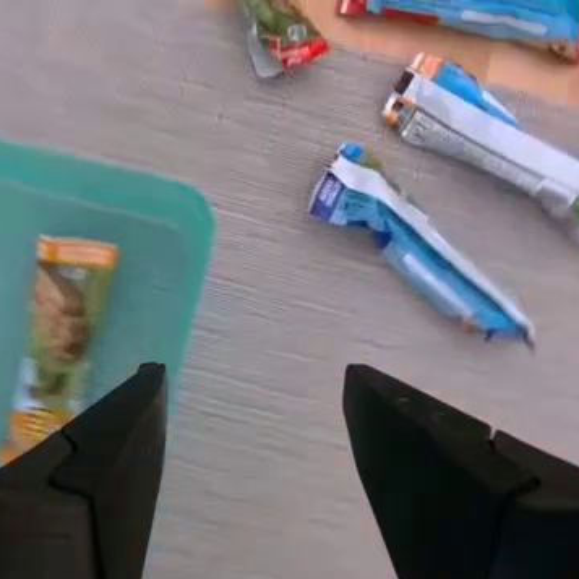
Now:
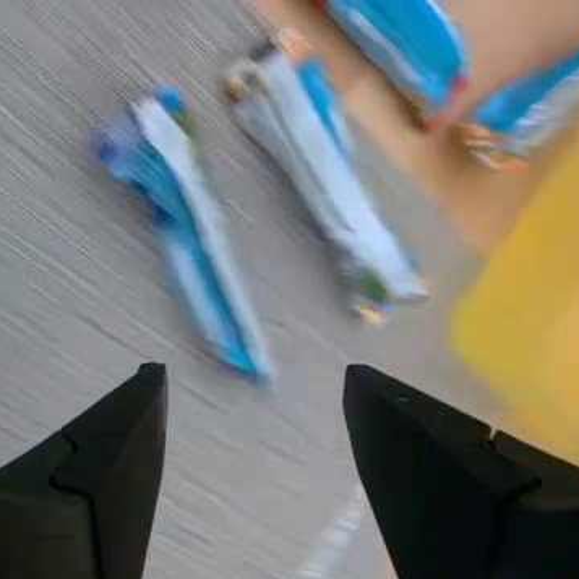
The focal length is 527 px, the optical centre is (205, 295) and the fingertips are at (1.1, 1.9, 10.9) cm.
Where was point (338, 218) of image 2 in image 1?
[530, 173]
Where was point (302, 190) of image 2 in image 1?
[487, 167]
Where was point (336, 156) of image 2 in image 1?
[501, 125]
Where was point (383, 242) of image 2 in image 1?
out of view
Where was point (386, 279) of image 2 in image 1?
out of view
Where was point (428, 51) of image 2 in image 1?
[543, 3]
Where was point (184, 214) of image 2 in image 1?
[398, 228]
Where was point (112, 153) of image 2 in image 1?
[326, 209]
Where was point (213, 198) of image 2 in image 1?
[415, 206]
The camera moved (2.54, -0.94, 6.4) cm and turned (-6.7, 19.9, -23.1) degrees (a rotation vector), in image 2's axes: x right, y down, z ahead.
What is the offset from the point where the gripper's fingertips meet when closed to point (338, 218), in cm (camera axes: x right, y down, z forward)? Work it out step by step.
Same point in image 1: (530, 173)
Lens distortion: small, but the parallax is too slight for a reliable depth
Estimated depth ≈ 23.1 cm
Right of the camera = (x − centre x) × depth ÷ focal length = (338 − 205) × 23.1 ÷ 527 = 5.8 cm
Down from the camera = (y − centre y) × depth ÷ focal length = (218 − 295) × 23.1 ÷ 527 = -3.4 cm
Offset = (right, down, depth) − fingertips = (5.8, -3.4, 23.1) − (1.1, 1.9, 10.9) = (4.7, -5.3, 12.2) cm
If I closed now, would that point be between the fingertips? no
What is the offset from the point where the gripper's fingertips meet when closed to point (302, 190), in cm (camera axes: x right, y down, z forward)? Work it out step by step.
Same point in image 1: (487, 167)
Lens distortion: small, but the parallax is too slight for a reliable depth
Estimated depth ≈ 23.1 cm
Right of the camera = (x − centre x) × depth ÷ focal length = (302 − 205) × 23.1 ÷ 527 = 4.3 cm
Down from the camera = (y − centre y) × depth ÷ focal length = (190 − 295) × 23.1 ÷ 527 = -4.6 cm
Offset = (right, down, depth) − fingertips = (4.3, -4.6, 23.1) − (1.1, 1.9, 10.9) = (3.2, -6.5, 12.2) cm
If I closed now, would that point be between the fingertips? no
